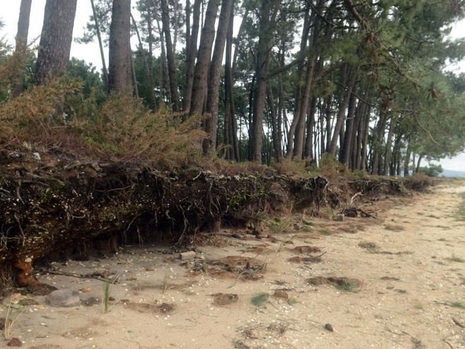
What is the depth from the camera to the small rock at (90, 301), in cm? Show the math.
Edges: (80, 303), (101, 299)
Real span parallel to the image plane ≈ 17.1 cm
Span in the image = √((101 - 80)² + (303 - 299)²) = 21 px
Focal length ≈ 370 px
Distance from the camera = focal length × real span / span in the image = 370 × 17.1 / 21 = 301.3 cm
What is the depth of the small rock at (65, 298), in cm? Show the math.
Edges: (45, 299), (80, 297)
Real span parallel to the image plane ≈ 27.1 cm
Span in the image = √((80 - 45)² + (299 - 297)²) = 35 px
Distance from the camera = focal length × real span / span in the image = 370 × 27.1 / 35 = 286.5 cm
